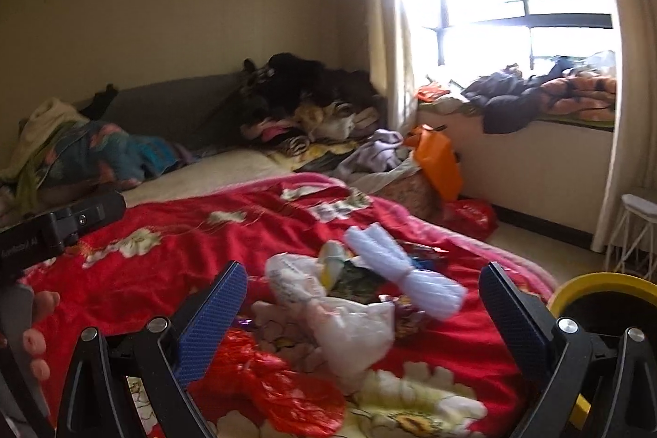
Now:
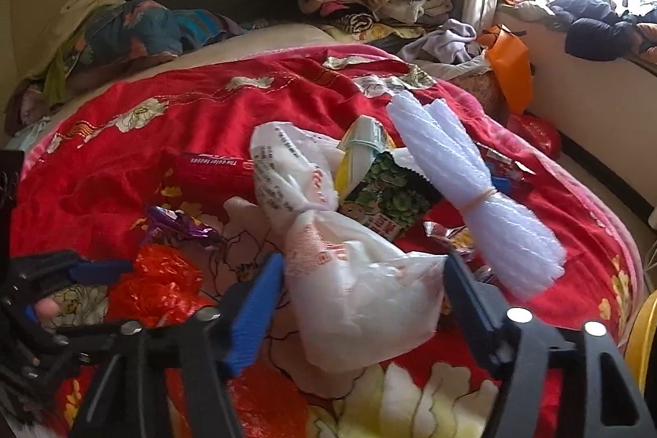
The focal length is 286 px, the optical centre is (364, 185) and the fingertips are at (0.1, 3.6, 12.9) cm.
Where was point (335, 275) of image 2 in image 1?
[336, 322]
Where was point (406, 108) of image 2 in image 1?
[353, 236]
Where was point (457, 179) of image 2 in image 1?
[389, 267]
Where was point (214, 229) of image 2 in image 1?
[252, 320]
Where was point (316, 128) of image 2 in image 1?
[294, 251]
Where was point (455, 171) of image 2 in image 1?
[387, 263]
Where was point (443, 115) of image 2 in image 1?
[377, 234]
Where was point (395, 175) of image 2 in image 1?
[356, 272]
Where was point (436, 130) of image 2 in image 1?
[373, 245]
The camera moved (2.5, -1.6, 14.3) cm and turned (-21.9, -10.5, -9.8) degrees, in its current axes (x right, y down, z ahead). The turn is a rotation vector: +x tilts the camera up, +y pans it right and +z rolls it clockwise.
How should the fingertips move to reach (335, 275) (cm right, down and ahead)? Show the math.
In image 1: (336, 322)
Lens distortion: too large to triangulate
Depth by eye ≈ 11.1 cm
Right of the camera = (x − centre x) × depth ÷ focal length = (335 − 364) × 11.1 ÷ 286 = -1.1 cm
Down from the camera = (y − centre y) × depth ÷ focal length = (275 − 185) × 11.1 ÷ 286 = 3.5 cm
From the fingertips = (right, down, depth) − fingertips = (-1.1, 3.5, 11.1) − (0.1, 3.6, 12.9) = (-1.2, -0.1, -1.8) cm
Would the fingertips close on that exact spot? yes
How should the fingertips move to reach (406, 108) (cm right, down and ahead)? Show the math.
In image 1: (353, 236)
Lens distortion: too large to triangulate
Depth by eye ≈ 17.0 cm
Right of the camera ≈ 2.6 cm
Down from the camera ≈ -4.7 cm
From the fingertips = (right, down, depth) − fingertips = (2.6, -4.7, 17.0) − (0.1, 3.6, 12.9) = (2.5, -8.3, 4.1) cm
Would the fingertips close on that exact spot? no
